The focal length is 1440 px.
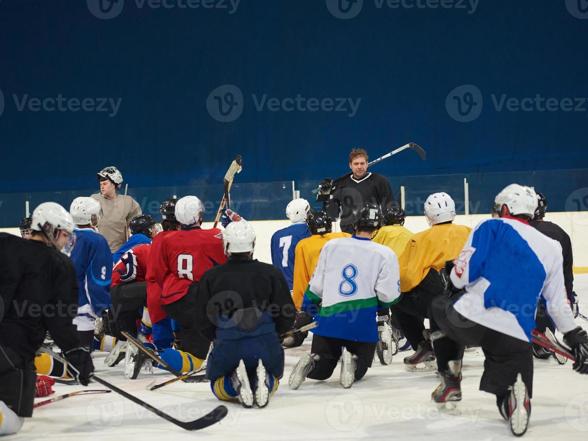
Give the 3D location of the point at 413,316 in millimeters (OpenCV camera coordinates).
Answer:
(724, 581, 8777)

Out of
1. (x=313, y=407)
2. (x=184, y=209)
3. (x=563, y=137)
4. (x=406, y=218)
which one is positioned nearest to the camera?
(x=313, y=407)

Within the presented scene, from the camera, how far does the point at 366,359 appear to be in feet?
25.3

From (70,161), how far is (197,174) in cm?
265

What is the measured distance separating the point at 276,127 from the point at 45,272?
2213 centimetres

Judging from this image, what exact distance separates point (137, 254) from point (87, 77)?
19881 mm

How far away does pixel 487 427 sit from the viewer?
5883mm

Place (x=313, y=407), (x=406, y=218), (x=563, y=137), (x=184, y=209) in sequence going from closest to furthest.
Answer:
(x=313, y=407) < (x=184, y=209) < (x=406, y=218) < (x=563, y=137)

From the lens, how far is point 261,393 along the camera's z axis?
21.9 ft

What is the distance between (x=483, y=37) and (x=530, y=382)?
68.2 ft

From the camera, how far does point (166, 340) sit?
9.05 metres

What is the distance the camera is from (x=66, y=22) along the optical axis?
2908 centimetres

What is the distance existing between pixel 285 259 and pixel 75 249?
2560 mm

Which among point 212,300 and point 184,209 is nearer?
point 212,300

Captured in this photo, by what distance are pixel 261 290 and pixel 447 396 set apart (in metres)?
1.07

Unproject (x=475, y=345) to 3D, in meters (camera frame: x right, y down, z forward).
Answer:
(0.77, 0.53, 6.10)

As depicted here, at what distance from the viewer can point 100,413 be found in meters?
6.65

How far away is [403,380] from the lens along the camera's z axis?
7978 millimetres

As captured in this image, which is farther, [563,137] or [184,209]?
[563,137]

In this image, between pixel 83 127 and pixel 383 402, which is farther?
pixel 83 127

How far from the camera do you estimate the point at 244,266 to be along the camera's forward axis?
6919mm

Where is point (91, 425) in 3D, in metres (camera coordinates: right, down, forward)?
(-0.87, 0.88, 6.19)

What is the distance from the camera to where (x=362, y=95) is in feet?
89.0
